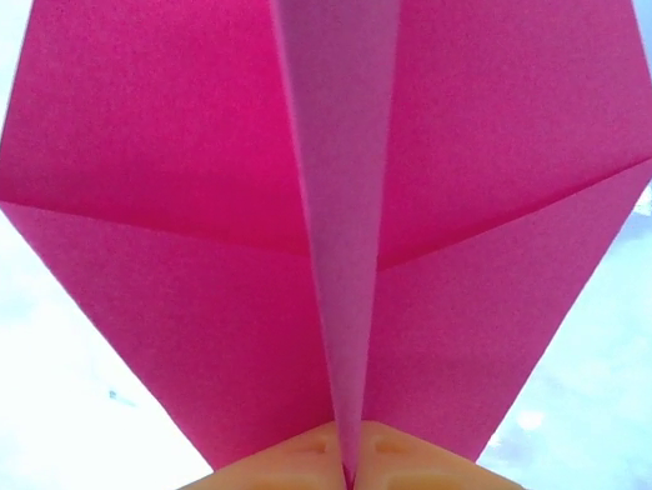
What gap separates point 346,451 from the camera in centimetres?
7.5

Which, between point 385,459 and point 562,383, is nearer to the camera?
point 385,459

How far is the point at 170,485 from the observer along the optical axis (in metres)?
0.182

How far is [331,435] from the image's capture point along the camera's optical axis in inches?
3.23

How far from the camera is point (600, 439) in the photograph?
0.154 m

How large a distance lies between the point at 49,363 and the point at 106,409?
0.087 ft

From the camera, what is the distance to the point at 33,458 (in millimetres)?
190

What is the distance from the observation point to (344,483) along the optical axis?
66 millimetres

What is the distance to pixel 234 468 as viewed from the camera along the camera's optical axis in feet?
0.235

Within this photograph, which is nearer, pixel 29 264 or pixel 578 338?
pixel 578 338

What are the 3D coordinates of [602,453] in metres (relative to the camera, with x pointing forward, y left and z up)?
(0.154, -0.091, -0.069)

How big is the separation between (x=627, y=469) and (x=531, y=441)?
0.107 feet

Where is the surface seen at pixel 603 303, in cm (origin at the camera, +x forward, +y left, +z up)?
(14.7, -8.6, -1.8)

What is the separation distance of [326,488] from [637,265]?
126 mm

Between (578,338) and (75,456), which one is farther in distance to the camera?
(75,456)

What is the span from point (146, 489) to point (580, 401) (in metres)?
0.158

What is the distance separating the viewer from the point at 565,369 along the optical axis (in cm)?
15.2

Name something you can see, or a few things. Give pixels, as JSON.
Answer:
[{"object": "paper plane", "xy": [201, 205]}]
